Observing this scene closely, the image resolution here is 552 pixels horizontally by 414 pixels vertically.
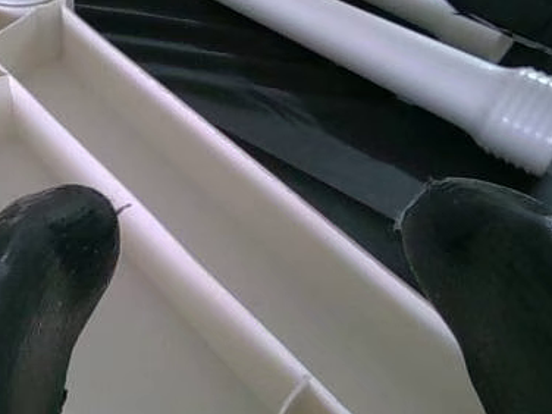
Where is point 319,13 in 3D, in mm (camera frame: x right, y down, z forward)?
(29, -131, 399)

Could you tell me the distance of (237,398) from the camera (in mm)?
238

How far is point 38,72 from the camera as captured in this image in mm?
342

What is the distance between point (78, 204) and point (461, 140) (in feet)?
1.087

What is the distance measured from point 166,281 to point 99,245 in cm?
16.4

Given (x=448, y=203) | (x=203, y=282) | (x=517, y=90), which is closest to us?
(x=448, y=203)

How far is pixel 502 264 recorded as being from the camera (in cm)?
7.8

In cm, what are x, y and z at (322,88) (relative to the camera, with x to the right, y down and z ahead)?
(3.2, -8.2, 41.4)

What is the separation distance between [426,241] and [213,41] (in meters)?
0.369

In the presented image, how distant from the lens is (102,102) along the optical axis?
1.111 ft

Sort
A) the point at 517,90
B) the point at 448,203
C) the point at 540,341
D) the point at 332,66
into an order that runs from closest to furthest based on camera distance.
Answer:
the point at 540,341 < the point at 448,203 < the point at 517,90 < the point at 332,66

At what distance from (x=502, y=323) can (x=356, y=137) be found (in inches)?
12.02

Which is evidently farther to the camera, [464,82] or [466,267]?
[464,82]

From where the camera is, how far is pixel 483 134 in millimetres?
342

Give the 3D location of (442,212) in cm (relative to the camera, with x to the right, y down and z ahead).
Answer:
(2.6, 0.1, 9.6)

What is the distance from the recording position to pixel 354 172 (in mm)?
348

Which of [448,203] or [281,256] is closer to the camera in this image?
[448,203]

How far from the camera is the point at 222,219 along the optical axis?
0.961 ft

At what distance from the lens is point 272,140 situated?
1.190 ft

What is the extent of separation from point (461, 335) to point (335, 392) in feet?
0.525

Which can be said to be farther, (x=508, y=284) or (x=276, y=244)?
(x=276, y=244)

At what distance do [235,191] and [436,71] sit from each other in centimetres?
14.7

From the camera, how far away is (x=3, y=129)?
0.973ft
